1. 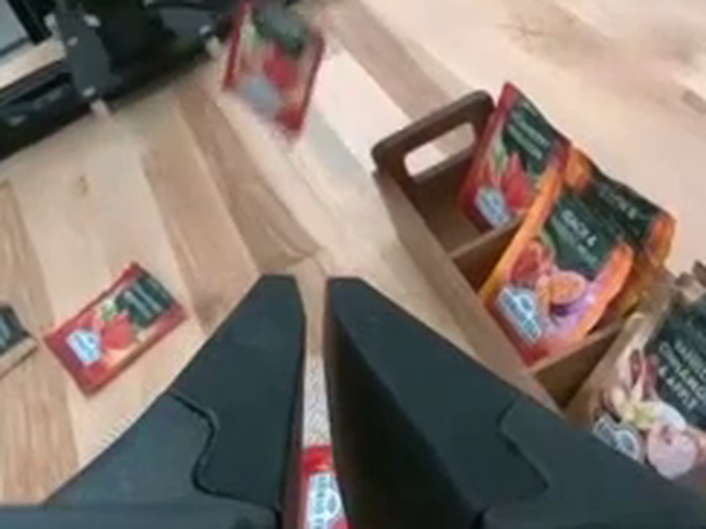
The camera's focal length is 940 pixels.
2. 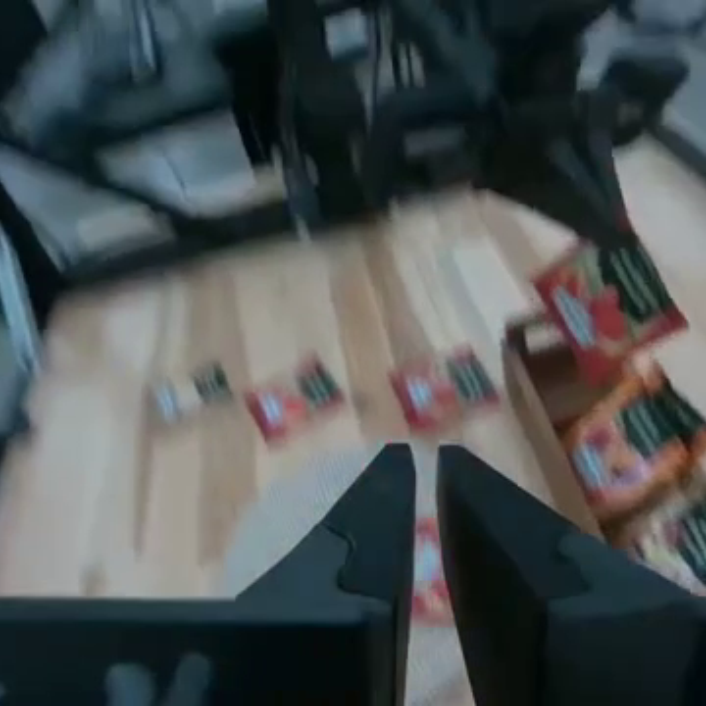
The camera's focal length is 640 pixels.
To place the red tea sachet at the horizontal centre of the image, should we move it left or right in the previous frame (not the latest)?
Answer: right
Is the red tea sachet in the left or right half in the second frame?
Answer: right
